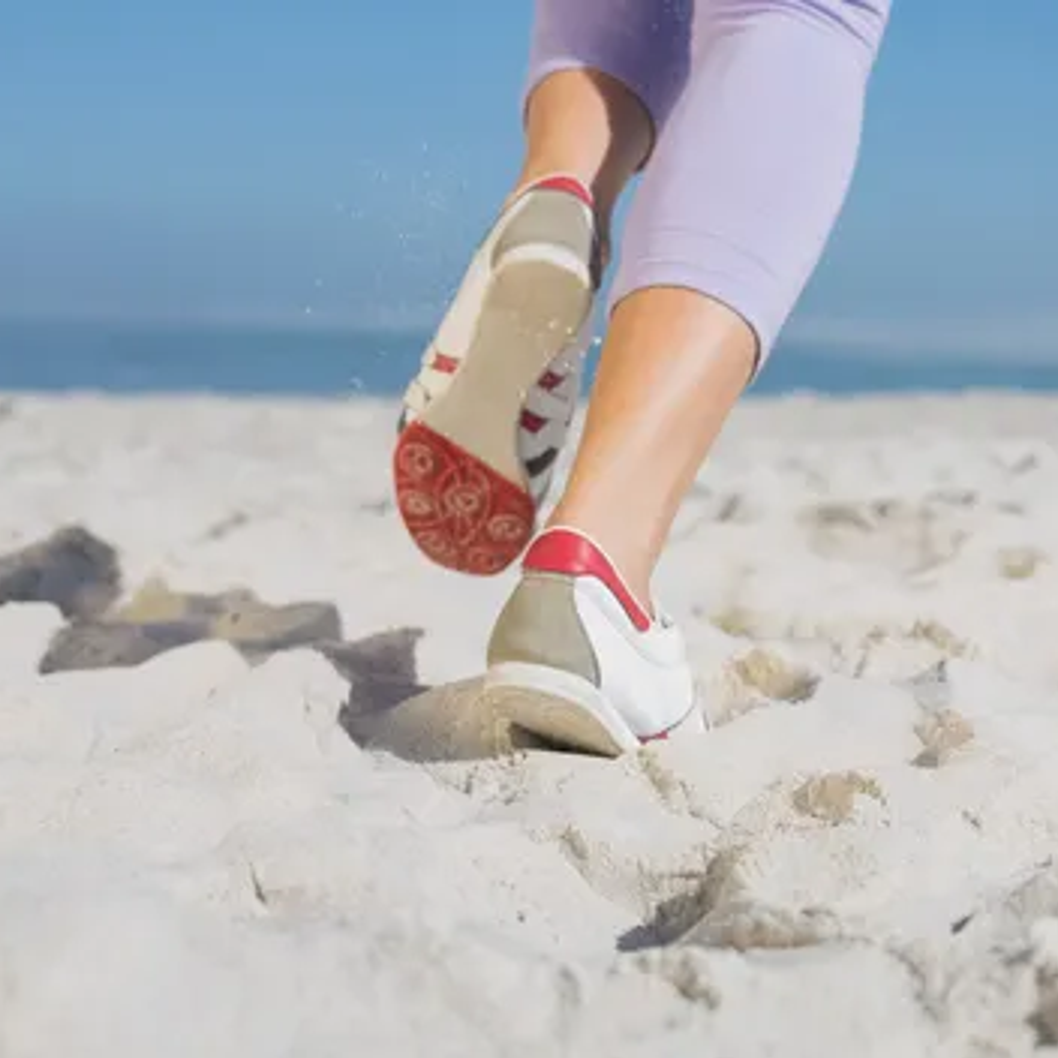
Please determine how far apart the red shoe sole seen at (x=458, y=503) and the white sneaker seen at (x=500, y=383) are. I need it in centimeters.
Around 7.8 centimeters
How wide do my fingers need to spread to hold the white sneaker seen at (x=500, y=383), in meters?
Around 0.092 meters
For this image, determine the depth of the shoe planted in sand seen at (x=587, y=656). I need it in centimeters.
Around 143.4 centimeters
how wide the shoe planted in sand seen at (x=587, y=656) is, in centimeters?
Around 9.4 centimeters
